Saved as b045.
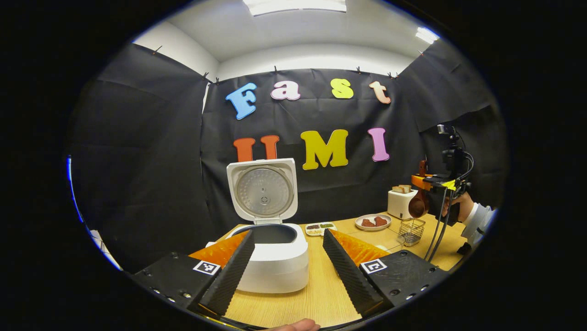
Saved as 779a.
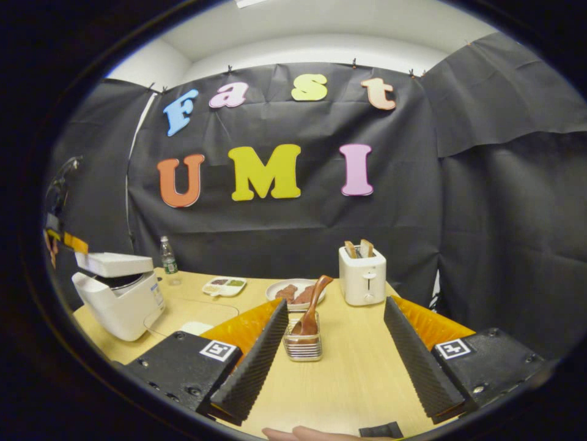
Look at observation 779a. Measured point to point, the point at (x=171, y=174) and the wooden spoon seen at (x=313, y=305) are 105 centimetres apart.
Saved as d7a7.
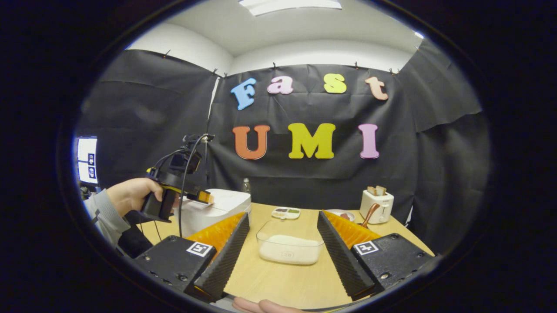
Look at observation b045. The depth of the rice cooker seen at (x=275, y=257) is 23 centimetres.
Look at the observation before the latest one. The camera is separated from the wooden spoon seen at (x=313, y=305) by 38 centimetres.
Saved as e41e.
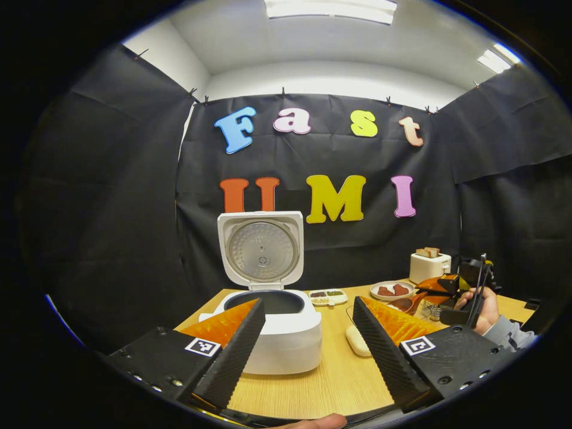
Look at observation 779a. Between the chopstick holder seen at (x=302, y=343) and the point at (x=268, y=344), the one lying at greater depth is the chopstick holder seen at (x=302, y=343).
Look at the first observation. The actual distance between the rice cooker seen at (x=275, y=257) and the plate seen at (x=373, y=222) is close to 67 centimetres.
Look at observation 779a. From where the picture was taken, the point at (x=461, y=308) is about 60 centimetres away.
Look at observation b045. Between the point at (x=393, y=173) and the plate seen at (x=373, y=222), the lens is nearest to the plate seen at (x=373, y=222).
